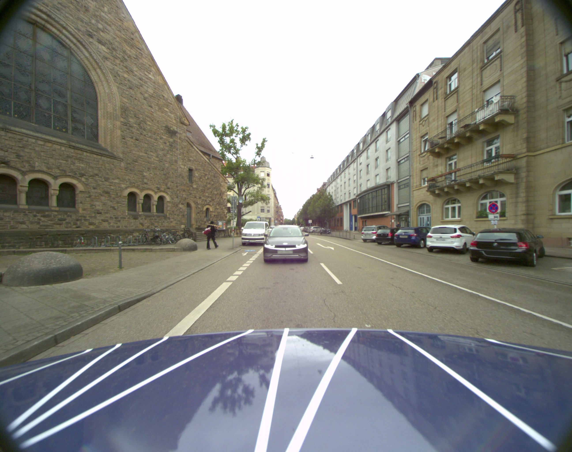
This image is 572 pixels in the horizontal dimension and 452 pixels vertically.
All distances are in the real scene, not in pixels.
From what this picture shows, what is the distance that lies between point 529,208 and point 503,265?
6.74 metres

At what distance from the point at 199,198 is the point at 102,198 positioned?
8.48 meters

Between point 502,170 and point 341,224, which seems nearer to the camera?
point 502,170

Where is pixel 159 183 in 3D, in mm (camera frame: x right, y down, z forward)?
(-10060, -3550, 15884)

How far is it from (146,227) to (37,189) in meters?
5.51

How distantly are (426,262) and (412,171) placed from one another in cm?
1777

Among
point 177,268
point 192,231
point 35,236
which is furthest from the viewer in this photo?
point 192,231

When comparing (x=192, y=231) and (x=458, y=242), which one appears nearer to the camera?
(x=458, y=242)

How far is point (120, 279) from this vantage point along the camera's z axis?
6.08 m

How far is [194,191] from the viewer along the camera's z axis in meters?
20.0

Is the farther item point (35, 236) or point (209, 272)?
point (35, 236)

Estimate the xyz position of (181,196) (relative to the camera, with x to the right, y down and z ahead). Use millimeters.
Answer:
(-9220, -2792, 17591)

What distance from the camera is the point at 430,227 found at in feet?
68.0

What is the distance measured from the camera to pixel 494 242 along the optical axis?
789cm

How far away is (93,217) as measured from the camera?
1223 centimetres

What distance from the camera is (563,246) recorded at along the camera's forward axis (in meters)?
10.5

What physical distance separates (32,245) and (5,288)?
8.49m

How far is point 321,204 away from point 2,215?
49216 mm

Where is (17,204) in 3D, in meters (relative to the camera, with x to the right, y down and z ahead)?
(-13.19, -1.19, 9.83)

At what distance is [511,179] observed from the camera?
12406 millimetres

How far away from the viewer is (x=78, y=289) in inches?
200

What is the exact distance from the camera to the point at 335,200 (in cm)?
6111

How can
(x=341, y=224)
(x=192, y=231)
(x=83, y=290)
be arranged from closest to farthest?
(x=83, y=290) → (x=192, y=231) → (x=341, y=224)
